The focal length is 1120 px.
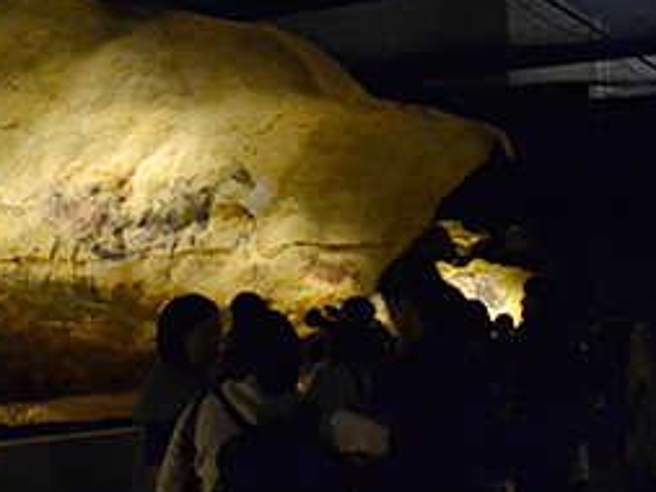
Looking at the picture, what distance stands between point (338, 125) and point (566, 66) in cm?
452

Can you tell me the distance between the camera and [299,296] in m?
4.70

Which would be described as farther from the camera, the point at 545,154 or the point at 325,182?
the point at 545,154

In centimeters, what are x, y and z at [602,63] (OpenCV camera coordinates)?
(228, -152, 924)

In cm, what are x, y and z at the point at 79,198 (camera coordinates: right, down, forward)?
(-108, -21, 487)

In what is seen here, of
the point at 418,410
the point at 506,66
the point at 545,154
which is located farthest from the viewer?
the point at 545,154

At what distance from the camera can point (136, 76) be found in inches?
201

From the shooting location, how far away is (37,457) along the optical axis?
4.97m

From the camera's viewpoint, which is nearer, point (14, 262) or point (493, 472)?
point (493, 472)

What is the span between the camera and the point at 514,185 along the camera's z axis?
433 inches

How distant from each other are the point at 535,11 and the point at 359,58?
1390mm

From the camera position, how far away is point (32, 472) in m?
4.94

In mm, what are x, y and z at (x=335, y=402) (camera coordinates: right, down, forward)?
(27, 526, 3734)

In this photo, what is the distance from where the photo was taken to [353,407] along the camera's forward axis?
3933 millimetres

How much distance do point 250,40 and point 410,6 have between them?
2506mm

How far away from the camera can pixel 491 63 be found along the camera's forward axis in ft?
26.1

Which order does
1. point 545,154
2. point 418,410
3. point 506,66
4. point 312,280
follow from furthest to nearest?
point 545,154, point 506,66, point 312,280, point 418,410

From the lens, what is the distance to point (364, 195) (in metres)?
4.90

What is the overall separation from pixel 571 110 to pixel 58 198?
601cm

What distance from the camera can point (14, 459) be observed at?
16.0ft

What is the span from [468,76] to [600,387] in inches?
109

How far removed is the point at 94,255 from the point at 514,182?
6.80 m

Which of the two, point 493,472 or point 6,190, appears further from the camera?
point 6,190
